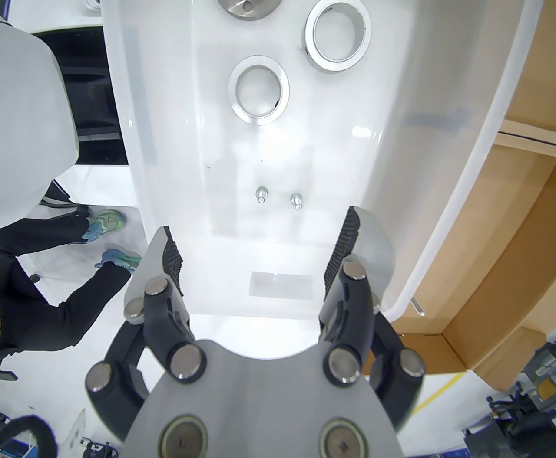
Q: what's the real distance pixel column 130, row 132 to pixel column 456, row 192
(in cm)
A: 18.7 cm.
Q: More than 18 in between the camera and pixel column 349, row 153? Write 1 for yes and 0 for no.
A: 0
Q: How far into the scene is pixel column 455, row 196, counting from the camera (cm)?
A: 12.0 cm.
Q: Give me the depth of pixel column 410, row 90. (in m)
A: 0.154 m.
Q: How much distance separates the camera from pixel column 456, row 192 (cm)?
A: 11.9 cm.
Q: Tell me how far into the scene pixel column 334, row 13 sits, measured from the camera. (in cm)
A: 14.6 cm.
